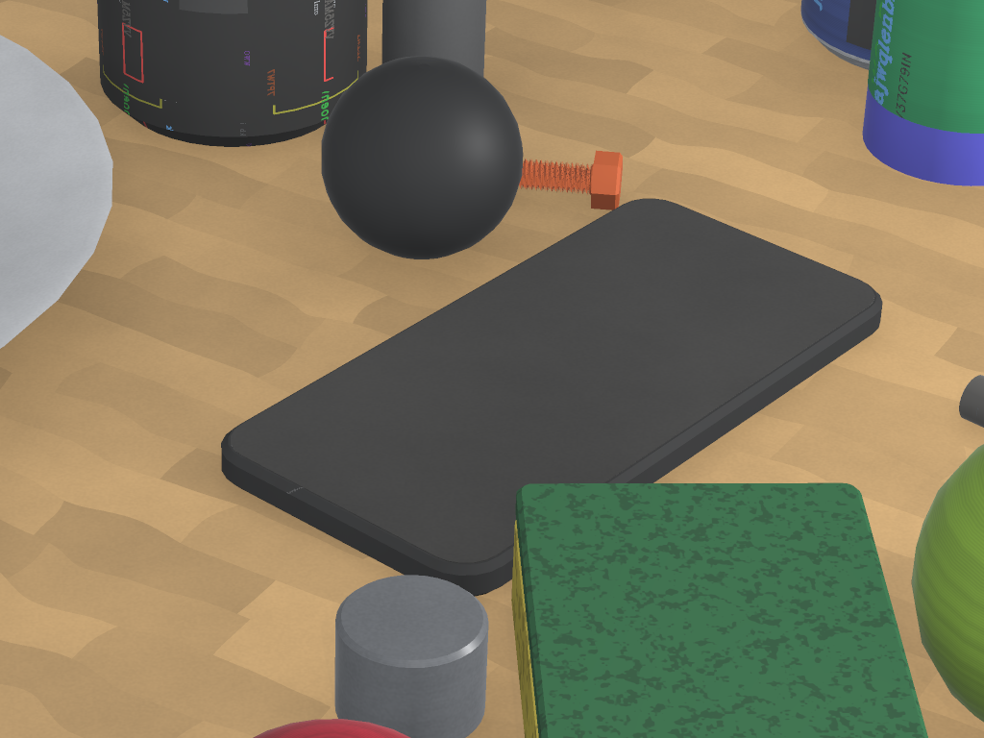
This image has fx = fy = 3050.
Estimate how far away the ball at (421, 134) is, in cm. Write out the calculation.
Actual size ~ 4.8 cm
Endpoints: (421, 56), (421, 258)
Size in the image = 258 - 56 = 202 px
Depth = focal length * actual size / size in the image = 3050 * 4.8 / 202 = 72.5 cm
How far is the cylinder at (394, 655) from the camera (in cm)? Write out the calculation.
Actual size ~ 2.8 cm
Endpoints: (336, 655), (487, 657)
Size in the image = sqrt((487 - 336)**2 + (657 - 655)**2) = 151 px
Depth = focal length * actual size / size in the image = 3050 * 2.8 / 151 = 56.6 cm
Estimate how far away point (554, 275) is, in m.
0.711
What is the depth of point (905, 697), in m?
0.546
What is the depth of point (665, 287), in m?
0.707
